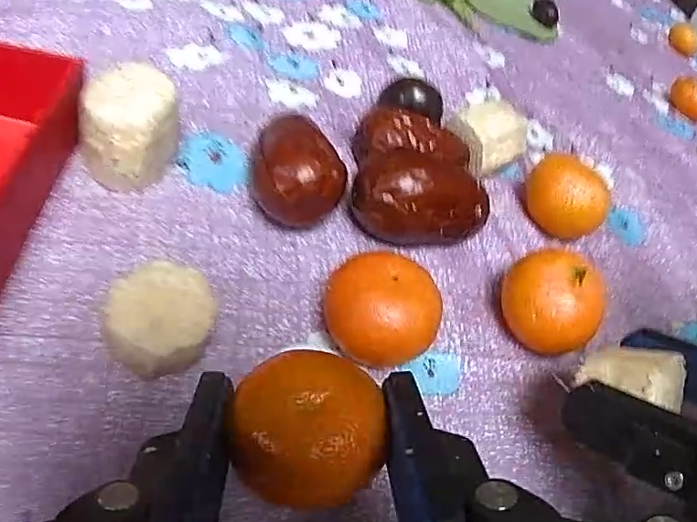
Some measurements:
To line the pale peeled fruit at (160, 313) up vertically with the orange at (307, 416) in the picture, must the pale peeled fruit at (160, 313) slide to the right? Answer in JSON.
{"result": "yes"}
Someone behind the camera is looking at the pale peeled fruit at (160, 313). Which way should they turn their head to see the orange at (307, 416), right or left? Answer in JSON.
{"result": "right"}
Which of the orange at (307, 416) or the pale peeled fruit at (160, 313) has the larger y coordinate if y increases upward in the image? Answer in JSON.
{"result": "the pale peeled fruit"}
